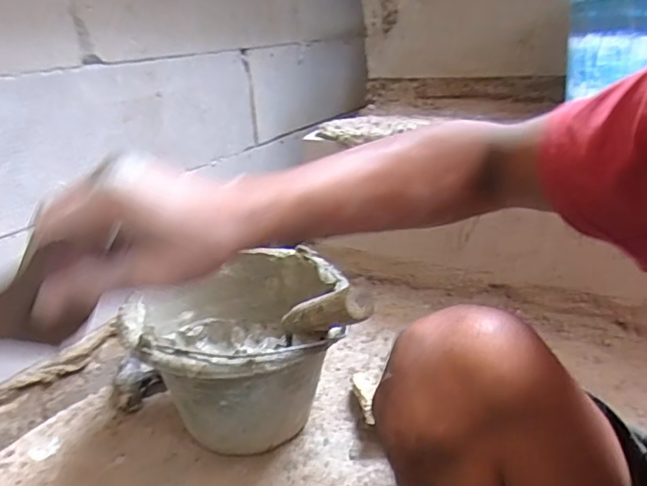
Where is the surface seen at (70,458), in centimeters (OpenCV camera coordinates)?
(-28.3, 24.1, 58.0)

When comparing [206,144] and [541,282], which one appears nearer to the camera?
[541,282]

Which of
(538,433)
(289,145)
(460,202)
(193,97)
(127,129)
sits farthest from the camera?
(289,145)

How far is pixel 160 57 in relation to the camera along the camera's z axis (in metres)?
0.871

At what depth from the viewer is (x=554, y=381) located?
363 millimetres

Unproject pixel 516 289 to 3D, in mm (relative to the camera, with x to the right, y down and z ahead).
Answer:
(296, 72, 824)

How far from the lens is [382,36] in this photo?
1063 millimetres

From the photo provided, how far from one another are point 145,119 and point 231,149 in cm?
22.4

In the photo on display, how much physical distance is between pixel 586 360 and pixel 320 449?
0.392 meters

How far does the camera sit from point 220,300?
2.320ft

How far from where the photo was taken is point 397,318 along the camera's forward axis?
834mm

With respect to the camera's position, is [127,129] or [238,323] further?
[127,129]

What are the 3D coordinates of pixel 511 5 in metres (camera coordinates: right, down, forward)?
(0.314, -0.398, 0.898)

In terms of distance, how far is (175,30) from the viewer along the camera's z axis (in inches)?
34.88

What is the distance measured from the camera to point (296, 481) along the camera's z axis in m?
0.562

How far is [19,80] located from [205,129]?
35.8 centimetres

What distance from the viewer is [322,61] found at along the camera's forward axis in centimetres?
129.5

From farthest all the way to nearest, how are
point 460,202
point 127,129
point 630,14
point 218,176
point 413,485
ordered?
point 218,176 > point 127,129 > point 630,14 > point 460,202 > point 413,485

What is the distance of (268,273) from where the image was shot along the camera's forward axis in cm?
69.0

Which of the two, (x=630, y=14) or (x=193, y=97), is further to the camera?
(x=193, y=97)

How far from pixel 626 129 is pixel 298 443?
18.04 inches

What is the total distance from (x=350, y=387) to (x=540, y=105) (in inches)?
24.44

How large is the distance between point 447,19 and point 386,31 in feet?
0.508
